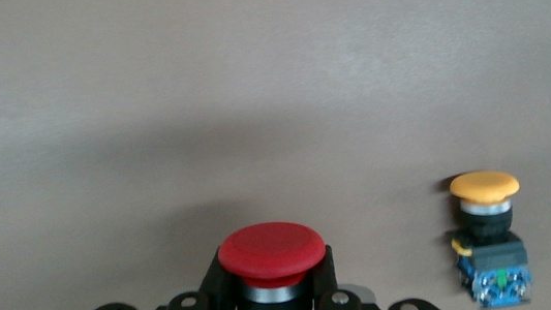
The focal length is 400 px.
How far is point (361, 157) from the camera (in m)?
0.260
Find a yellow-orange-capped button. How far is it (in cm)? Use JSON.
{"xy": [487, 234], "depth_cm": 23.8}
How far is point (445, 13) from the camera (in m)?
0.256
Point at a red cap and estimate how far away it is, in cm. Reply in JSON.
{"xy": [273, 249], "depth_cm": 13.9}
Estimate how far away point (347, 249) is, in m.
0.263
